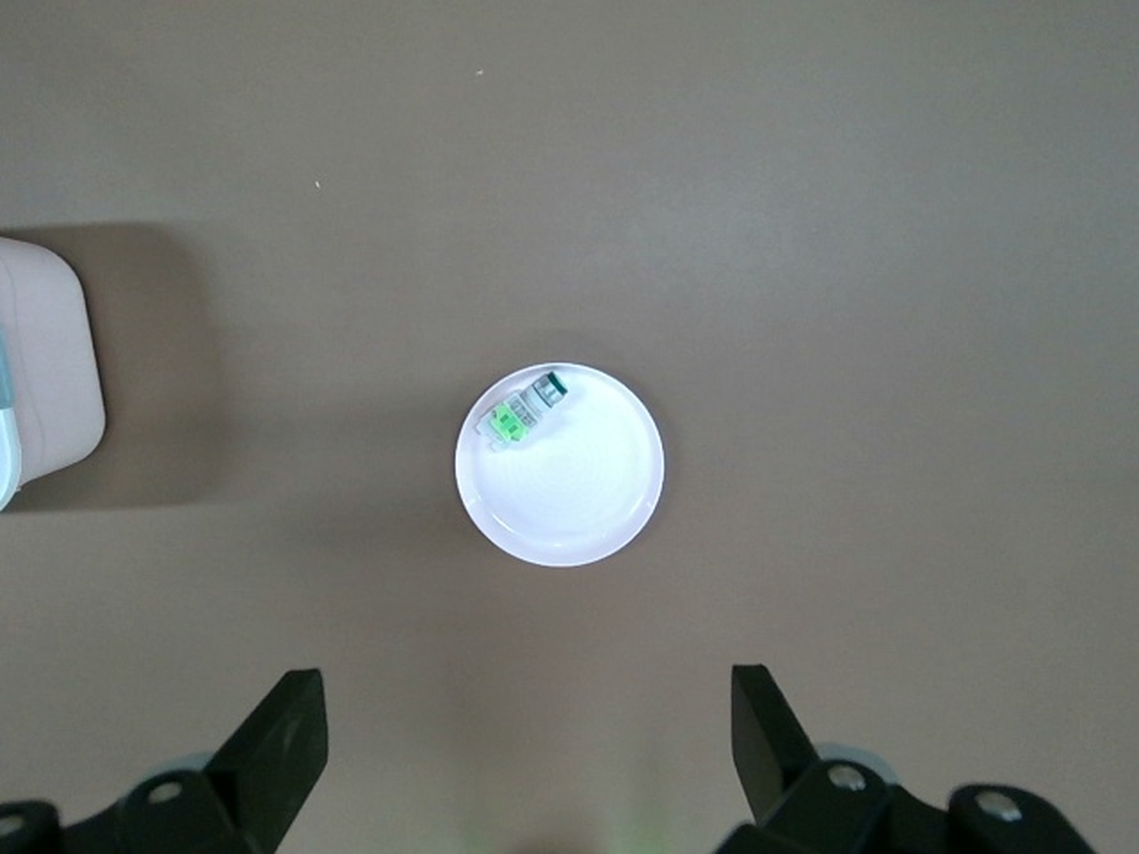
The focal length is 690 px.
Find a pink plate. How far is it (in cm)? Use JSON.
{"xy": [595, 507], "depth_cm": 62.9}
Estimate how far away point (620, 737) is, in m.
0.673
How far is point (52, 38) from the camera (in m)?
0.578
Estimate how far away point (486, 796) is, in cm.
69.0
